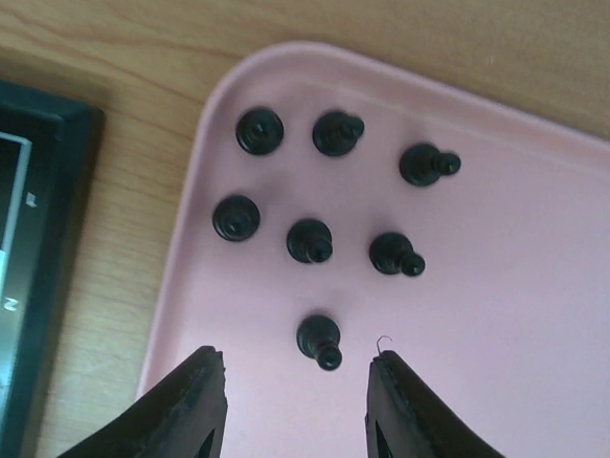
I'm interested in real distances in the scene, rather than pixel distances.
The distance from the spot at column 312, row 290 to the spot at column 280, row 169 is 44 mm.
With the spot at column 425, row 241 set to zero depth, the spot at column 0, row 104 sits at -42 mm.
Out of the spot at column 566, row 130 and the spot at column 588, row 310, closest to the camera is the spot at column 566, row 130.
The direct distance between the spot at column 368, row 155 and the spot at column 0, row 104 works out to 111 mm.
